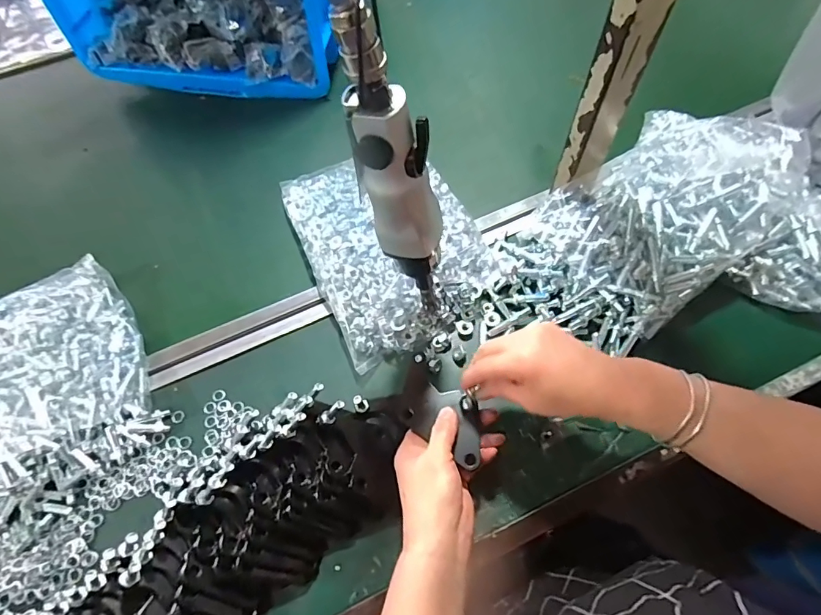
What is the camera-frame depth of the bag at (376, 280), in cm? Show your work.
Edge pixels: (346, 160), (428, 337)
Real span across the line of sight: about 22.5 cm
Span in the image = sqrt((428 - 346)^2 + (337 - 160)^2) = 195 px
Focal length: about 450 px
Depth = focal length * real span / span in the image = 450 * 22.5 / 195 = 51.9 cm
